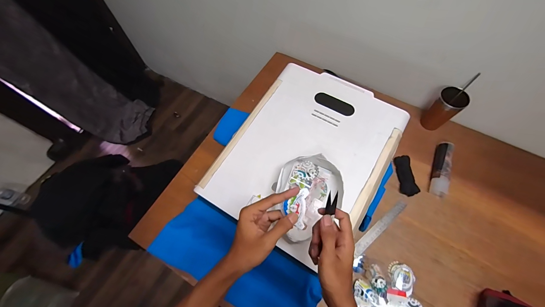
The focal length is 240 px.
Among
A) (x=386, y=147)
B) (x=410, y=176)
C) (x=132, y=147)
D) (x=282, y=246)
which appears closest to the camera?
(x=282, y=246)

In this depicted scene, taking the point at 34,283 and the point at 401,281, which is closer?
the point at 401,281

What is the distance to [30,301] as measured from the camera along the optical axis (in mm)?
1320

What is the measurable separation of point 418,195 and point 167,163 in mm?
1074

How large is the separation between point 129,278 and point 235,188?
124.4 centimetres

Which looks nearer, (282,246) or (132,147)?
(282,246)

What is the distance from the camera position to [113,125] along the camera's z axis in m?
1.83

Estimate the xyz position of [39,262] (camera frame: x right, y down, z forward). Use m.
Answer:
(-1.304, 0.611, 1.347)

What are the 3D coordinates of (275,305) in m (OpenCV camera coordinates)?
(0.008, 0.408, 0.648)

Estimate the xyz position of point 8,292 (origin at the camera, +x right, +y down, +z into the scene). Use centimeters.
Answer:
(-141.3, 74.4, 129.0)

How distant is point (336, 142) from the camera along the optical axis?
660mm

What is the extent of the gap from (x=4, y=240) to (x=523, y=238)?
2.48 meters

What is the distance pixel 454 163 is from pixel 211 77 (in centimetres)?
182.3

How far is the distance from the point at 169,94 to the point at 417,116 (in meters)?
1.83

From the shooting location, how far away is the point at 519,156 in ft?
2.54

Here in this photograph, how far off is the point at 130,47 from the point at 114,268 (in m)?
1.65

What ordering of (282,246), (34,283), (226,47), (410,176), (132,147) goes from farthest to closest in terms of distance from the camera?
1. (226,47)
2. (132,147)
3. (34,283)
4. (410,176)
5. (282,246)

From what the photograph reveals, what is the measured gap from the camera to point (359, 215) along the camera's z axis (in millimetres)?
584

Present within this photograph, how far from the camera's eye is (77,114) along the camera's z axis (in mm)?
1630

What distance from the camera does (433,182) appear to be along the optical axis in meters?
0.75

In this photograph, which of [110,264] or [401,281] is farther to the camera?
[110,264]

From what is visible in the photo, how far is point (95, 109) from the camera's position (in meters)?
1.75

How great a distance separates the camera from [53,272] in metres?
1.36
